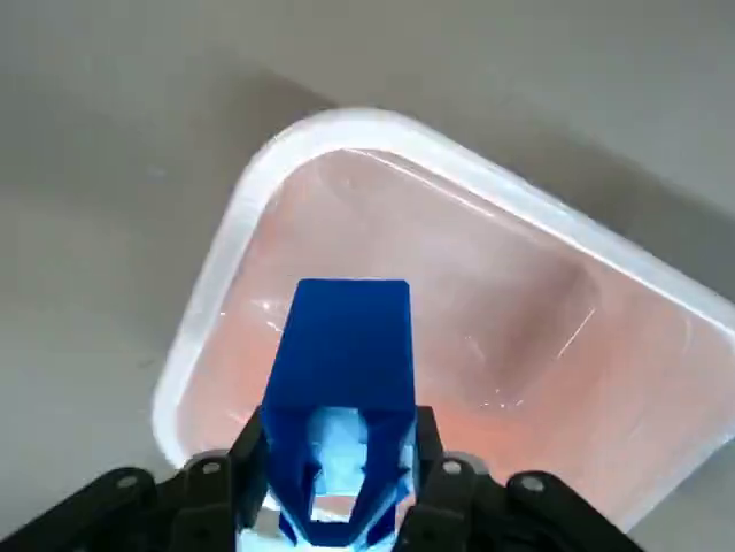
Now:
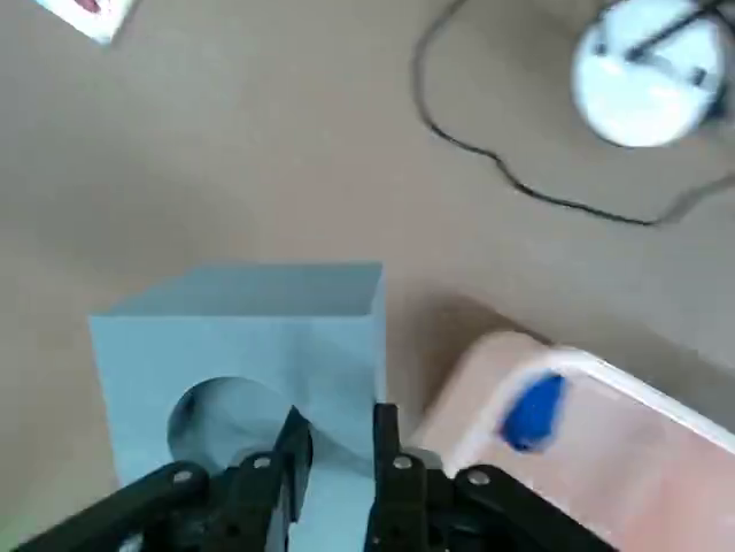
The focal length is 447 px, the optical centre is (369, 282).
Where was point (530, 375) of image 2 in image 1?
[296, 161]
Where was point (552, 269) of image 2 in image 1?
[430, 26]
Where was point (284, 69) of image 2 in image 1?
out of view
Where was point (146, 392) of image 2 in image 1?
out of view
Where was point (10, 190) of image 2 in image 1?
out of view
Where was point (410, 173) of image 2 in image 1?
out of view
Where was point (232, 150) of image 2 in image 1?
out of view
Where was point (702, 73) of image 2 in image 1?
out of view
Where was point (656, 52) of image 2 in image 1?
out of view
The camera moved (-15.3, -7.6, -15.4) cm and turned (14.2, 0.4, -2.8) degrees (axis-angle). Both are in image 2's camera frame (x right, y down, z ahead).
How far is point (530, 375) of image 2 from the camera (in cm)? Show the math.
In image 1: (296, 161)
Lens distortion: small
Corrected for the turn = (296, 161) rotated by (-14.2, -0.4, 2.8) degrees = (299, 271)
Shift in x = 299 - 530 = -231 px
Pixels from centre = 299 - 369 = -70 px
Depth = (focal length × move right - pixels from centre × move ahead) / shift = (447 × (-15.3) - (-70) × (-15.4)) / (-231) = (-6839.1 - 1078) / (-231) = -7917.1 / (-231) = 34.3 cm
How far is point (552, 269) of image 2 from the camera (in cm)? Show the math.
In image 1: (430, 26)
Lens distortion: small
Corrected for the turn = (430, 26) rotated by (-14.2, -0.4, 2.8) degrees = (430, 160)
Shift in x = 430 - 552 = -122 px
Pixels from centre = 430 - 369 = 61 px
Depth = (focal length × move right - pixels from centre × move ahead) / shift = (447 × (-15.3) - 61 × (-15.4)) / (-122) = (-6839.1 - (-939.4)) / (-122) = -5899.7 / (-122) = 48.4 cm
